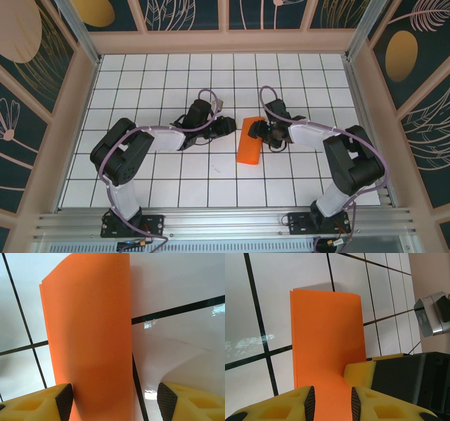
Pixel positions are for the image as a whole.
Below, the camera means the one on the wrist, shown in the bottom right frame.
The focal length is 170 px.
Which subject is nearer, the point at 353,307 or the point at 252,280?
the point at 252,280

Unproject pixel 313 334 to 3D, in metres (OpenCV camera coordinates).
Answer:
(-0.023, -0.003, 0.164)

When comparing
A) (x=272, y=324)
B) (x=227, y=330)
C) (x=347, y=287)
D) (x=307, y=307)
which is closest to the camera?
(x=227, y=330)

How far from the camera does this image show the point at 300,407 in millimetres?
69

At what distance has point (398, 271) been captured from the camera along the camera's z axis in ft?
1.364

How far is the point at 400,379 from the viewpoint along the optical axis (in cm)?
13.2

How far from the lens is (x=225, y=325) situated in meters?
0.108

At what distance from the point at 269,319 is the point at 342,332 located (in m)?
0.079

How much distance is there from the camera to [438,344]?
561 mm

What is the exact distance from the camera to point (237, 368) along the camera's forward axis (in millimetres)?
113

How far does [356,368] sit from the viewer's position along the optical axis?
0.157 meters

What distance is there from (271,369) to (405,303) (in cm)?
38.9

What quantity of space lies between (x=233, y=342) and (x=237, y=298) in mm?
30

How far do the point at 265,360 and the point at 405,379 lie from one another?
0.350 feet

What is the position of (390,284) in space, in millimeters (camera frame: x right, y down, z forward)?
(111, -111, 359)

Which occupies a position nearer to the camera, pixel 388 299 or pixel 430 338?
pixel 388 299

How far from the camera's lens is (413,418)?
0.062m

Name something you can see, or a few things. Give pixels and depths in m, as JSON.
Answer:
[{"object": "sheet", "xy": [325, 335], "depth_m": 0.172}]
